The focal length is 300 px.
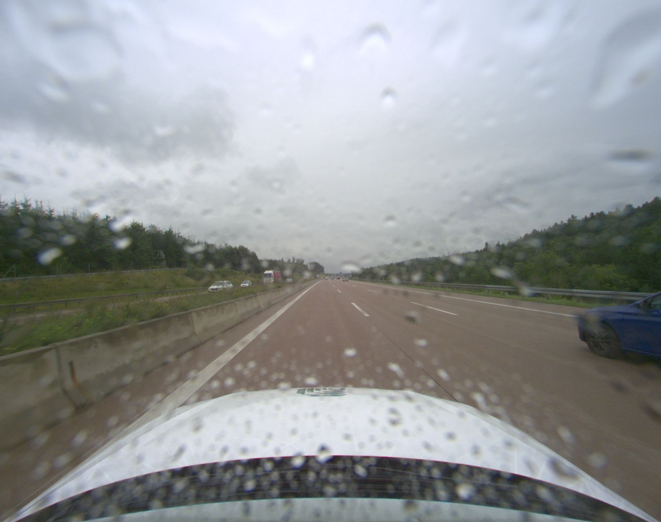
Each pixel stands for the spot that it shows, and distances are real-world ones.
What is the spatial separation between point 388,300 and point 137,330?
50.3 ft

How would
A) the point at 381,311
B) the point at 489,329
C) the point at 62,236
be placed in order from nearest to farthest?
the point at 489,329
the point at 381,311
the point at 62,236

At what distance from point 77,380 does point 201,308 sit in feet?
12.9

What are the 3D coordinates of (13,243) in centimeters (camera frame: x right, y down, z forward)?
(-3950, -213, 3539)

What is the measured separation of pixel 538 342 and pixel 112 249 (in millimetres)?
58609

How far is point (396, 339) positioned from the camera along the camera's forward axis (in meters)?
7.23

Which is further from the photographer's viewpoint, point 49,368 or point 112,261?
point 112,261

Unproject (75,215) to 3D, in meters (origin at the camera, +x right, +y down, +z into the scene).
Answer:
(-44.41, -7.70, 50.03)

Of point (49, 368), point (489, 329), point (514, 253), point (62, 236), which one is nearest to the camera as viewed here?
point (49, 368)

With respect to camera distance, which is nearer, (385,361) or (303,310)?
(385,361)

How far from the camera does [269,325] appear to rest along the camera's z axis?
31.0 feet

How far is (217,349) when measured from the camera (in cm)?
618

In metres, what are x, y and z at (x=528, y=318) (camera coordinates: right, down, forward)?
(6.83, 1.98, 10.52)

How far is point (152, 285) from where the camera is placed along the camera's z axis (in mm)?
44909

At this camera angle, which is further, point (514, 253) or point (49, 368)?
point (514, 253)

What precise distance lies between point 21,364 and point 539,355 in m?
7.64

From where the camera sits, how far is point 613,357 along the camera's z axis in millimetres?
5499

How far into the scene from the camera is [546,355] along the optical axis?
5.68 metres

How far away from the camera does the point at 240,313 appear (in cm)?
1048

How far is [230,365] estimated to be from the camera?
4977 mm

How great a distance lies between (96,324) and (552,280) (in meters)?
68.7

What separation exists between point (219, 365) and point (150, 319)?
164cm

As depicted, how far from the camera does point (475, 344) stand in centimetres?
659
